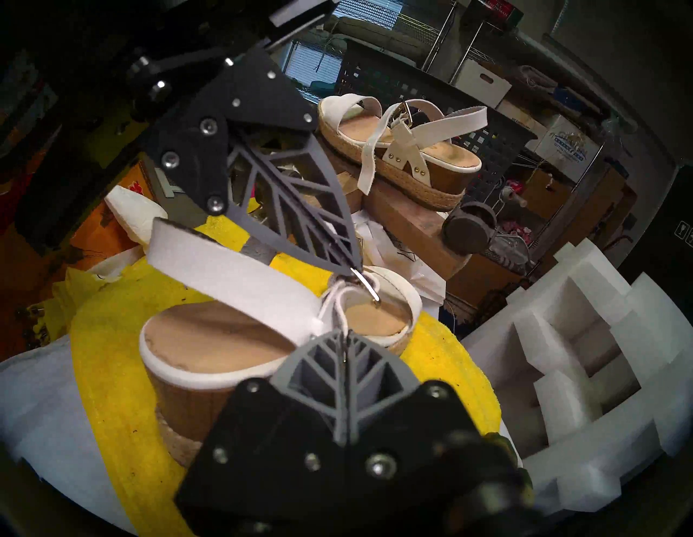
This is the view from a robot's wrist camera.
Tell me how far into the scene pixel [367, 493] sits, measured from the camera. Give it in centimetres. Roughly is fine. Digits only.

4

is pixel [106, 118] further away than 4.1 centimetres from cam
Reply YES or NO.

YES

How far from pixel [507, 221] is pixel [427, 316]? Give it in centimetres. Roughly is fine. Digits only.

199

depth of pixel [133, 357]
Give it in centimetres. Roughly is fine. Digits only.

13

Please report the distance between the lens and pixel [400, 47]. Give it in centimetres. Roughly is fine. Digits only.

160

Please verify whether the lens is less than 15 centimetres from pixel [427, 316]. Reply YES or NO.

NO

